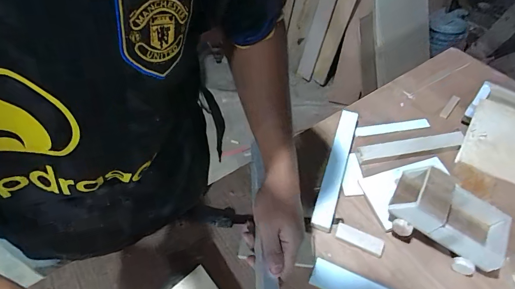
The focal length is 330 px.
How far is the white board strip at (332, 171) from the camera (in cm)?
64.4
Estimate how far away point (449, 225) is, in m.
0.493
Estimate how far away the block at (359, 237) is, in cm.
56.2
